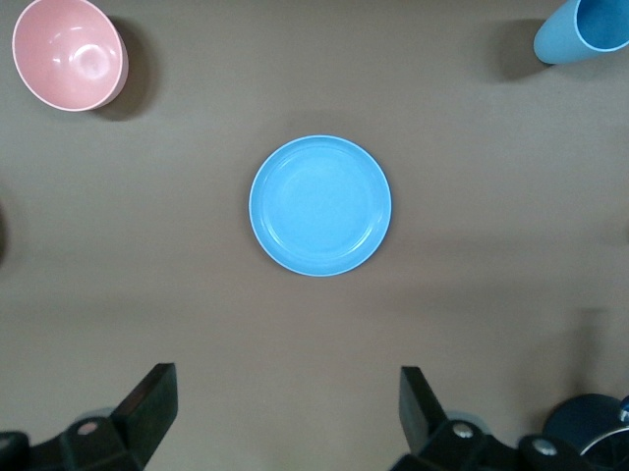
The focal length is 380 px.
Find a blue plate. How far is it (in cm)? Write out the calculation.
Location: (319, 198)
Edge pixels: (320, 135), (320, 276)
Size in pixels = 276 − 135 = 141 px
True size ≈ 19.9 cm
Depth = focal length × true size / size in pixels = 380 × 19.9 / 141 = 53.6 cm
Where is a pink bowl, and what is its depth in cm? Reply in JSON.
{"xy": [71, 59], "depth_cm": 50.5}
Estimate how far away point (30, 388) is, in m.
0.614
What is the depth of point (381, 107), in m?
0.526
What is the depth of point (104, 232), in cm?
56.3
